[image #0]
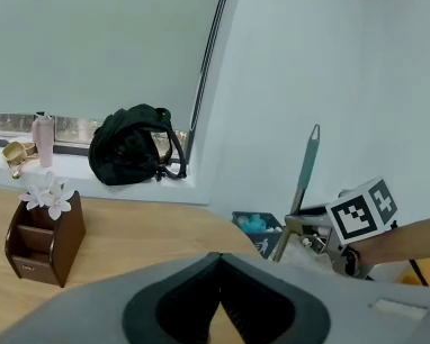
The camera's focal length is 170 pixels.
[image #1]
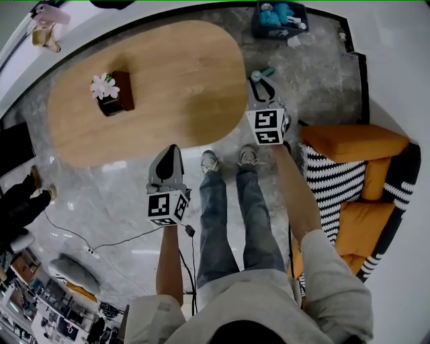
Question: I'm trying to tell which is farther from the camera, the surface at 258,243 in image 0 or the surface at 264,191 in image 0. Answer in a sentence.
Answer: The surface at 264,191 in image 0 is further away.

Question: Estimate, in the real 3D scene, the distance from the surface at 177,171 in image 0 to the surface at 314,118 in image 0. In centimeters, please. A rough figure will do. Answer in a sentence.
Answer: The distance is about 88 cm.

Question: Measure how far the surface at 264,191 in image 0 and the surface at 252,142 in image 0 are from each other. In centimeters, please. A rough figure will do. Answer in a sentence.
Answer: I get 33 cm.

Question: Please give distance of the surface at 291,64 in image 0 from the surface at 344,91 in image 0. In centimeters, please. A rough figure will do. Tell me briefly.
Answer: roughly 51 cm

